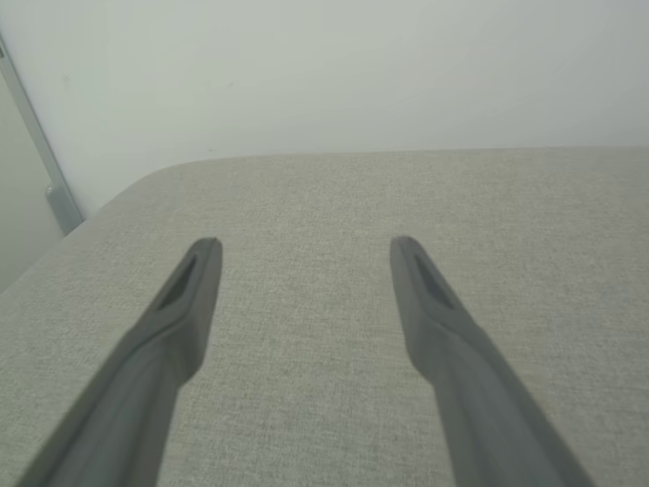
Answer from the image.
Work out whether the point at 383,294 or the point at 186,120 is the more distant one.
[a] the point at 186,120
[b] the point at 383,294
[a]
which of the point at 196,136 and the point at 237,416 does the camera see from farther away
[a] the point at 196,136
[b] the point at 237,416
[a]
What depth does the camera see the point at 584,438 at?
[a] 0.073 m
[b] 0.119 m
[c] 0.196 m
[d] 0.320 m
[c]
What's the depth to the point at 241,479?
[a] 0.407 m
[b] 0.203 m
[b]
